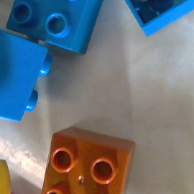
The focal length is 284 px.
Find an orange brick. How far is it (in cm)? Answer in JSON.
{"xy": [88, 179], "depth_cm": 10.8}
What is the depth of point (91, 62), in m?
0.13
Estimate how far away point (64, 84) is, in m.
0.13
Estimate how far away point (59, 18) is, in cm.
11.4
